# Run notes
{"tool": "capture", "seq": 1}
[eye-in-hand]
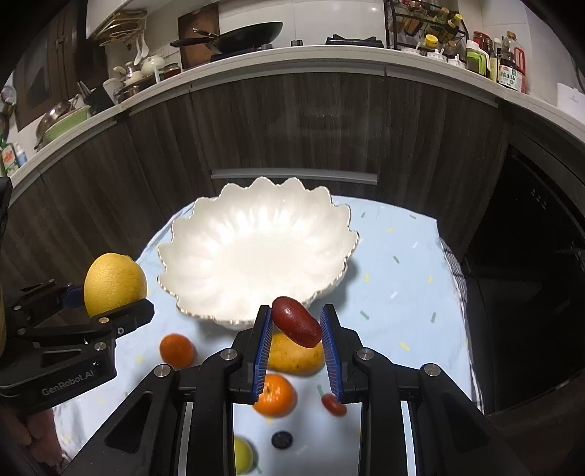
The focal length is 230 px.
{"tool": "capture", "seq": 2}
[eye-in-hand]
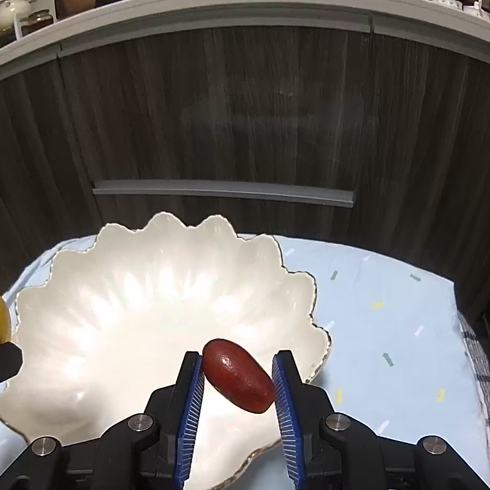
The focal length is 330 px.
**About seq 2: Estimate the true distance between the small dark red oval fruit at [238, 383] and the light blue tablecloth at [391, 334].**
around 245 millimeters

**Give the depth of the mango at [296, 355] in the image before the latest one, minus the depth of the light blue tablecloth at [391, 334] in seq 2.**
-84 millimeters

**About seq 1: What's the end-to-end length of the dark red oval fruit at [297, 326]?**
around 33 millimeters

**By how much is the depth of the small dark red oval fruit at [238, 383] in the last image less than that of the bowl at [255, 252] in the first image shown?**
252 millimeters

